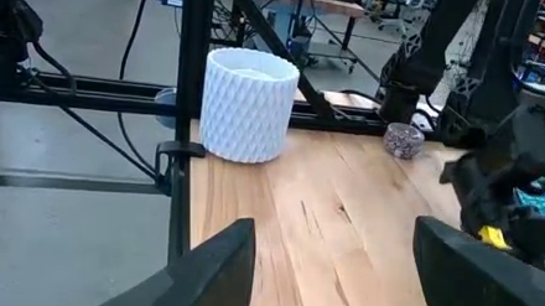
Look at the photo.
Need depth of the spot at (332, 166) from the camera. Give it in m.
I'd say 0.570 m.

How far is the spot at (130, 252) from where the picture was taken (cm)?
The depth is 144.5 cm.

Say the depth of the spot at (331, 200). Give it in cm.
It's about 49.9 cm away.

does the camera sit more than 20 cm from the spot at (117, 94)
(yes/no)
Yes.

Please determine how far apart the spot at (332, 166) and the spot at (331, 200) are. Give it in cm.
They're about 8.3 cm apart.

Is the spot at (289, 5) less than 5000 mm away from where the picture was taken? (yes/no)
Yes.

